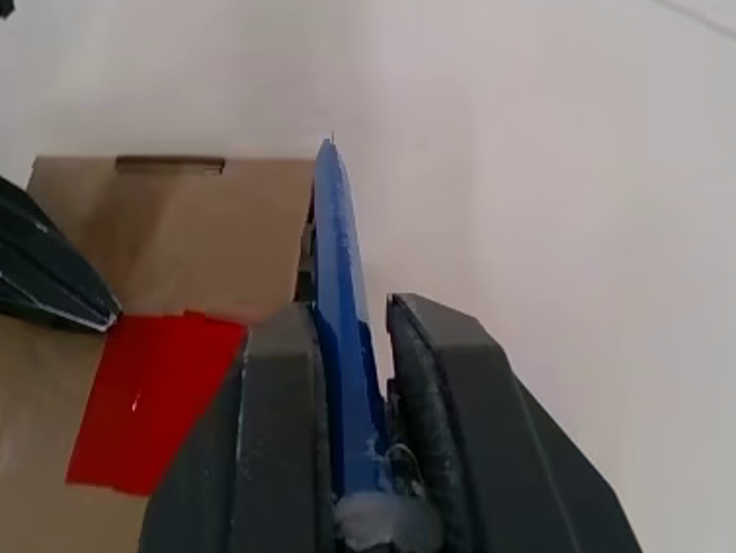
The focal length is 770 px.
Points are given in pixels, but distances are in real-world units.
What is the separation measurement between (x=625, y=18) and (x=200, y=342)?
0.22 m

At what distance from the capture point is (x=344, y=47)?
1.022 feet

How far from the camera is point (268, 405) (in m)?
0.07

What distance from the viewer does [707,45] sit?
11.54 inches

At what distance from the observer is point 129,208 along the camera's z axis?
0.20m

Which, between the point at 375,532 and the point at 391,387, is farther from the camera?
the point at 391,387

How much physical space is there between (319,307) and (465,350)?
0.080 ft

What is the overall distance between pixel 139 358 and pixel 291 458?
0.12 meters

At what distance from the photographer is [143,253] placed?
0.619 ft

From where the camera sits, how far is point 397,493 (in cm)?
6.7

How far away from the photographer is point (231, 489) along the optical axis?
2.47 inches

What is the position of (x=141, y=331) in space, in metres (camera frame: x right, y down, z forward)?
(-0.053, 0.013, 0.177)

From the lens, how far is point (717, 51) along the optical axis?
0.958 ft

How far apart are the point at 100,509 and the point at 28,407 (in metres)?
0.03

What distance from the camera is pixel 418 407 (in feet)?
0.25

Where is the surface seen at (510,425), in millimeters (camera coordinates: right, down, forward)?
(13, 13, 70)

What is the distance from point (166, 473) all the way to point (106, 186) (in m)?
0.15

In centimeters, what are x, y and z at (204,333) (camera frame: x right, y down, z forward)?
(-3.8, 1.3, 17.4)

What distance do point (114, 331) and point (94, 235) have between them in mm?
31

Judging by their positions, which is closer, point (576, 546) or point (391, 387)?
point (576, 546)
